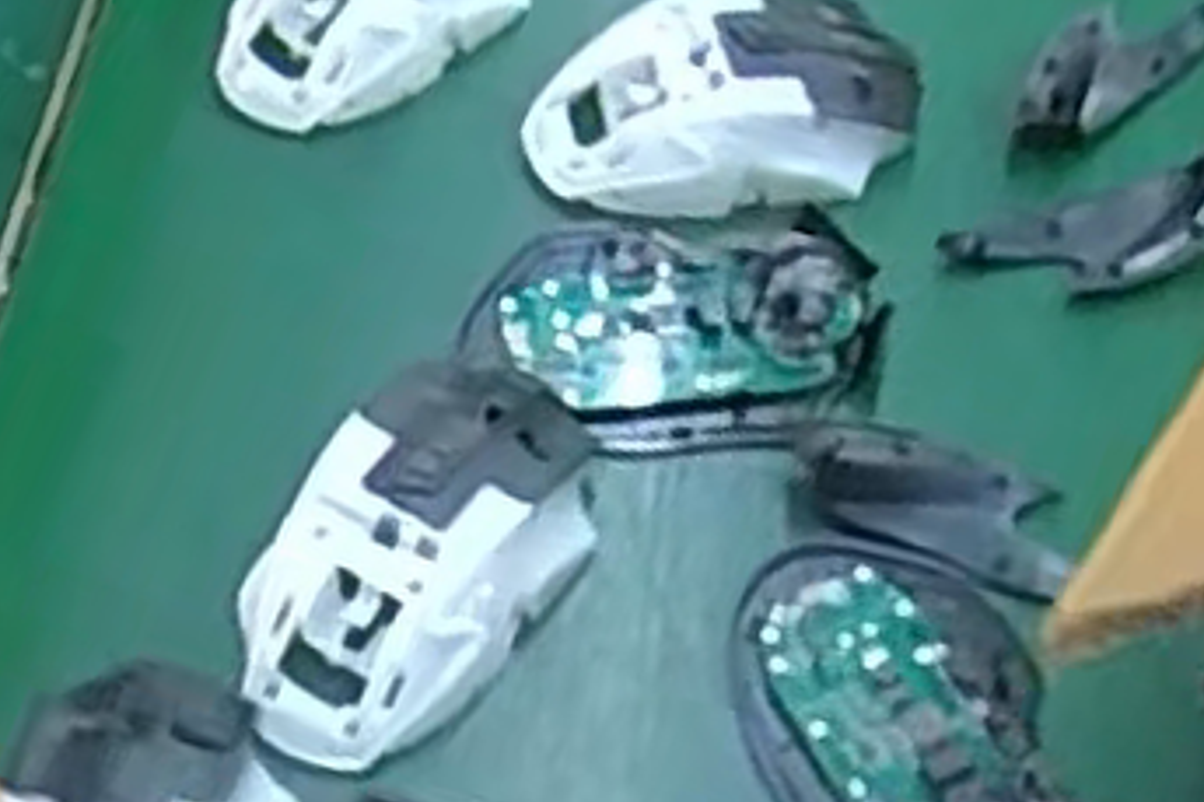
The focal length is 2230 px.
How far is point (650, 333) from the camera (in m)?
0.61
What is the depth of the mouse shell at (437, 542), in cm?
56.7
